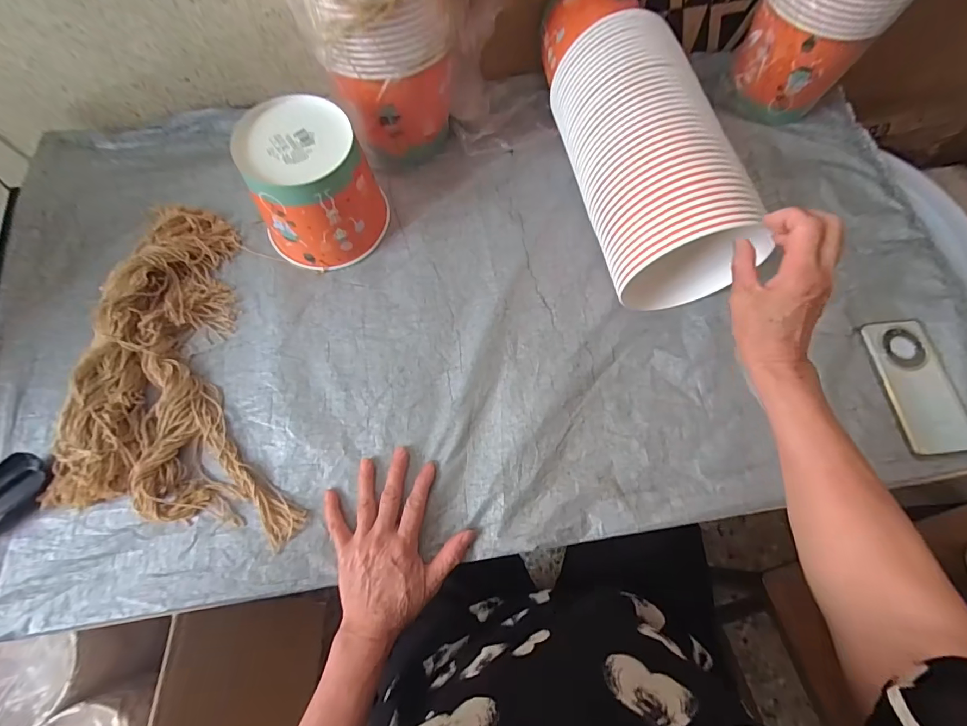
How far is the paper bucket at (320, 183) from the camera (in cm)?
54.3
